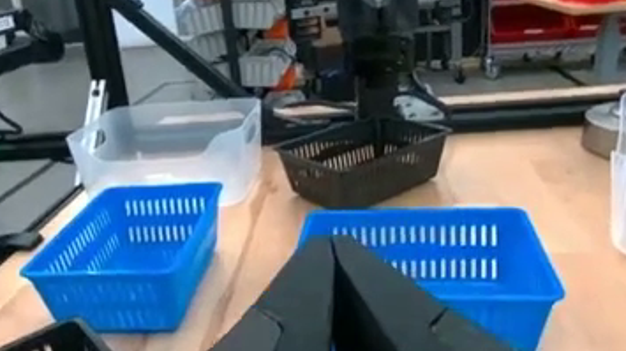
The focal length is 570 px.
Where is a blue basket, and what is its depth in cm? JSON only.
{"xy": [90, 286], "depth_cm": 37.1}
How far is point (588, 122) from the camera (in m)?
0.609
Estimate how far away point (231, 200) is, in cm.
57.9
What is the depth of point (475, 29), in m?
4.068
